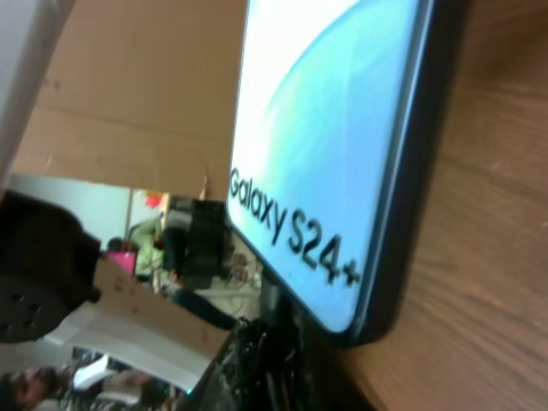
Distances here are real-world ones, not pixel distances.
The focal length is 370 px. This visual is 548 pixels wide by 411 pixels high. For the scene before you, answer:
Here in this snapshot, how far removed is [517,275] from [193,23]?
2.460ft

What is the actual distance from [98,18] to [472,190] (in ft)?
2.371

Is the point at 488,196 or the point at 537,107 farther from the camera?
the point at 488,196

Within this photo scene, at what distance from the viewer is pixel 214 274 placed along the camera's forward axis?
2927mm

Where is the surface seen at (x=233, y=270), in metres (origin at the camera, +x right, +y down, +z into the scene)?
(-0.315, 0.506, 2.925)

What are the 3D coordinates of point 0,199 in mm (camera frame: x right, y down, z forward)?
(-171, -4, 235)

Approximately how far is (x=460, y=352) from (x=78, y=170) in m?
0.751

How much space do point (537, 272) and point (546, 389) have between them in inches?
3.19

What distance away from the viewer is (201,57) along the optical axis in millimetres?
802

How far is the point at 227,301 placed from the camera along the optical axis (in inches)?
102.95

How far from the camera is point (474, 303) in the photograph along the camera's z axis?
31.0 cm

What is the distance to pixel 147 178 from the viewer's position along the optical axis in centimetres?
83.4

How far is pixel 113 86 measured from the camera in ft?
2.468

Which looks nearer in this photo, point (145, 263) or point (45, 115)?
point (45, 115)

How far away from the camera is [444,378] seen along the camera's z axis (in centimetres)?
32.9

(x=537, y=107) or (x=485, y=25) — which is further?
(x=485, y=25)

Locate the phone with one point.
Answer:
(323, 150)

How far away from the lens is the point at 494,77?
31.7cm
